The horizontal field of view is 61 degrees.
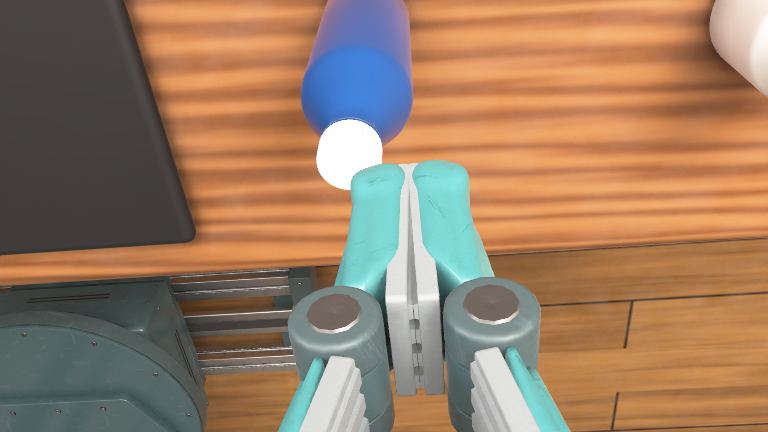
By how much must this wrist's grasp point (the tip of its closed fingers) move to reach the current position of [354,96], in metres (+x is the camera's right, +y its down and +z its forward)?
(-0.022, -0.069, 0.207)

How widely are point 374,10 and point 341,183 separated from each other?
149 mm

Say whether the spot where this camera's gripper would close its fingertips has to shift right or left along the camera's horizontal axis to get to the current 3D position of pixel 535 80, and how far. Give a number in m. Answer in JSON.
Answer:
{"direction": "right", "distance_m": 0.116}

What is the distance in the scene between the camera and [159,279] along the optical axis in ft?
3.83

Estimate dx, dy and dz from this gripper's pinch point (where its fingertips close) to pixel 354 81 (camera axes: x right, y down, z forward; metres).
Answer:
(-0.022, -0.078, 0.212)

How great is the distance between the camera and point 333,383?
91 mm

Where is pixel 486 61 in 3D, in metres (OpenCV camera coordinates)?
(0.081, -0.122, 0.517)

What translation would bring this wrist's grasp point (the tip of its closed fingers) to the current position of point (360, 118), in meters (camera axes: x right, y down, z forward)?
(-0.018, -0.055, 0.190)

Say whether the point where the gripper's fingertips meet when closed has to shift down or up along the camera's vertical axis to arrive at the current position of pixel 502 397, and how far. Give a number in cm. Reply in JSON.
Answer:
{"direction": "down", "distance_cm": 1.8}

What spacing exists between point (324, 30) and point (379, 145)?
0.404 ft

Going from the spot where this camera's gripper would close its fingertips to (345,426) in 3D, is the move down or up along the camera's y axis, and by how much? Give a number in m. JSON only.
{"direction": "down", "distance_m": 0.023}

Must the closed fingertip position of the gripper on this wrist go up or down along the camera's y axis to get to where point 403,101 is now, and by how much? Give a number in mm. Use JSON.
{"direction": "up", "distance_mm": 70}

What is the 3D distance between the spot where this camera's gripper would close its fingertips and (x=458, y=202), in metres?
0.01

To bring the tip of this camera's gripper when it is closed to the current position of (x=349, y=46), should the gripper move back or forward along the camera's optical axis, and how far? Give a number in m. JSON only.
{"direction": "forward", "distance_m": 0.225}

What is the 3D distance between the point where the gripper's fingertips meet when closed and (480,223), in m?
0.48

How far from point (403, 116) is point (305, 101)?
2.21 inches

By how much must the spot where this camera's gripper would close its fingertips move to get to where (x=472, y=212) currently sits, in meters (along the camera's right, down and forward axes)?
(0.075, -0.009, 0.462)

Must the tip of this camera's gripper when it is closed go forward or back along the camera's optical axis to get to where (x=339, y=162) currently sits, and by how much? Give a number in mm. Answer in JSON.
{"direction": "forward", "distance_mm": 183}

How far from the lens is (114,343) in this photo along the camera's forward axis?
100.0 centimetres

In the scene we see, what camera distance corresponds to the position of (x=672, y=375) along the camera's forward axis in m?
1.36
